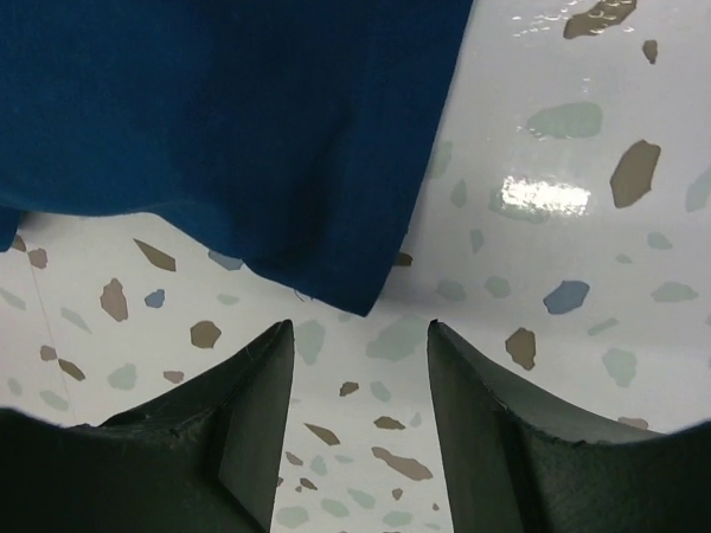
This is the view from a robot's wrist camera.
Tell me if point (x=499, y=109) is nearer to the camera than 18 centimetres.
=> yes
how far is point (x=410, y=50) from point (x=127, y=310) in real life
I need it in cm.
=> 14.9 centimetres
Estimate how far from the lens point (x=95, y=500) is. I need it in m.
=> 0.047 metres
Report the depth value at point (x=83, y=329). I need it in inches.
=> 8.0 inches
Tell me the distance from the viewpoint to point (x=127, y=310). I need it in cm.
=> 19.4 centimetres
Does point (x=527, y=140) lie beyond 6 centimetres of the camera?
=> yes
